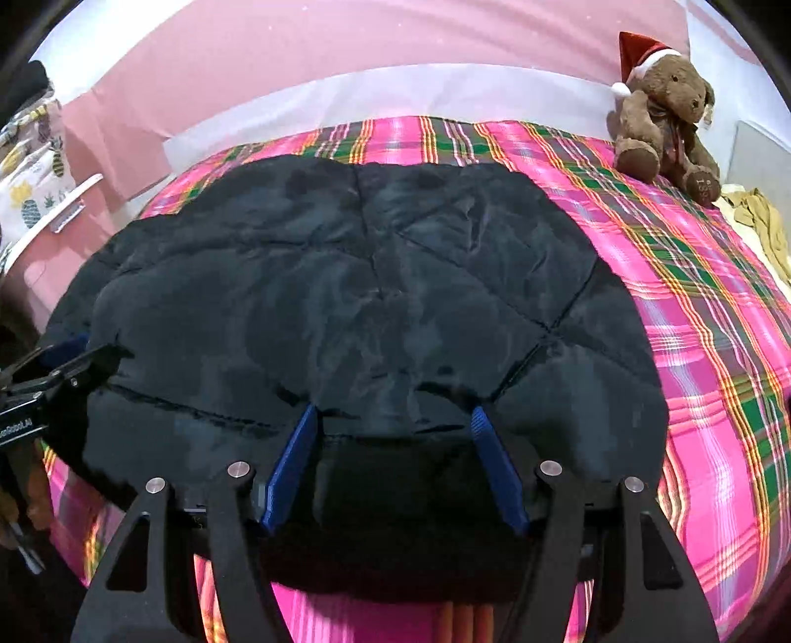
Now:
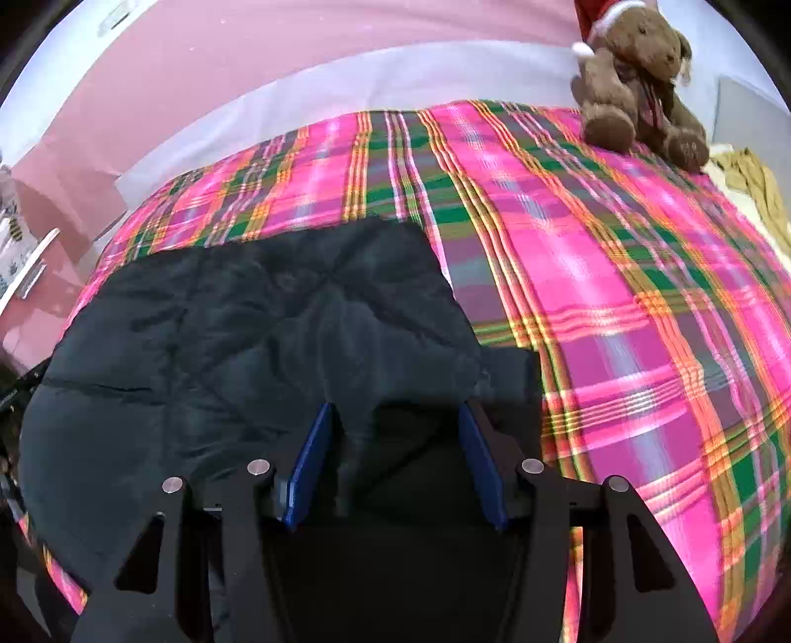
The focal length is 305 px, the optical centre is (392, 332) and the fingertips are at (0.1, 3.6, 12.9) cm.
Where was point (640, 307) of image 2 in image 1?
[665, 287]
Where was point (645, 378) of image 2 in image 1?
[672, 329]
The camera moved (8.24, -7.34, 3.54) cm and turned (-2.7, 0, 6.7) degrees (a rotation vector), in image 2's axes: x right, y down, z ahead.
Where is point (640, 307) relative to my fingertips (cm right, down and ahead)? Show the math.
Same point in image 1: (665, 287)
Lens distortion: too large to triangulate
Estimated depth ≈ 18.9 cm
Right of the camera ≈ 20.4 cm
Down from the camera ≈ -2.0 cm
Offset = (right, down, depth) - fingertips = (20.4, -2.0, 18.9) - (0.1, 3.6, 12.9) = (20.3, -5.6, 6.0) cm
Between the fingers? no
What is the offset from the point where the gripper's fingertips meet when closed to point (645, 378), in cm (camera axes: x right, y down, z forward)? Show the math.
Same point in image 1: (672, 329)
Lens distortion: too large to triangulate
Estimated depth ≈ 15.6 cm
Right of the camera ≈ 17.6 cm
Down from the camera ≈ 3.2 cm
Offset = (right, down, depth) - fingertips = (17.6, 3.2, 15.6) - (0.1, 3.6, 12.9) = (17.5, -0.4, 2.7) cm
Between the fingers? no
